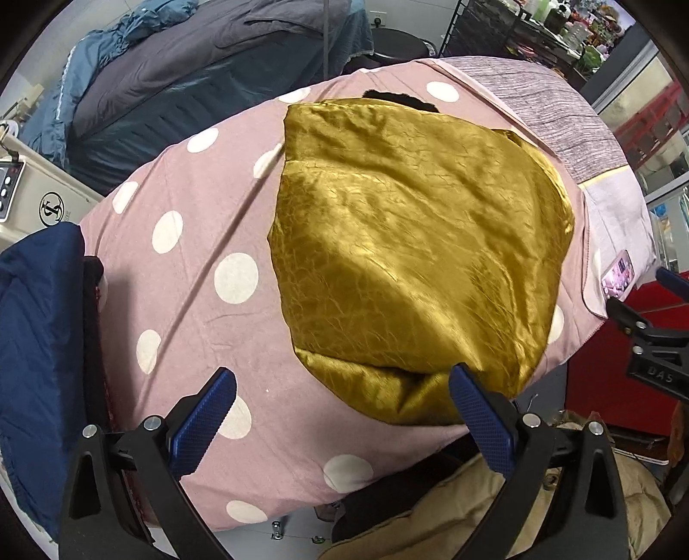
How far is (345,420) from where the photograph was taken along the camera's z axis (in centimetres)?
30.5

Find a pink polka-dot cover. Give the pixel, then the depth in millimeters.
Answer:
(190,267), 344 millimeters

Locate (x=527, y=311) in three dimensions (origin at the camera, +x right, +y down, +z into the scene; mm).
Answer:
(163, 21, 193)

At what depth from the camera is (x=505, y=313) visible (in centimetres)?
18.6

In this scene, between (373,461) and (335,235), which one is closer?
(335,235)

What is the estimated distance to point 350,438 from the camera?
0.987ft

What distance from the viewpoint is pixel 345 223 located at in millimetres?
203

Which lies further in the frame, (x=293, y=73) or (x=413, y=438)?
(x=293, y=73)

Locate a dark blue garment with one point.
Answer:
(39,345)

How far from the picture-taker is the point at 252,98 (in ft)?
2.470

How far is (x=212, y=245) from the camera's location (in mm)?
349

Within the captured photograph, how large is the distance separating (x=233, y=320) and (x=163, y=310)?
0.125 metres

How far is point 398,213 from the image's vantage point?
0.741 feet

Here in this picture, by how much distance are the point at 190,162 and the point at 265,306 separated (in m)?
0.315

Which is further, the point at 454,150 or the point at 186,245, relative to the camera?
the point at 186,245

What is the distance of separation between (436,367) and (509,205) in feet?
0.569

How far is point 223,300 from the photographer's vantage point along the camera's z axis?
0.333 m

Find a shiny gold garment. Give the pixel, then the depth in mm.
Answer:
[414, 259], 175 mm

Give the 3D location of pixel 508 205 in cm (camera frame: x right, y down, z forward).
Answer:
(15.5, -7.7, 20.5)

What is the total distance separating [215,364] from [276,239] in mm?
204
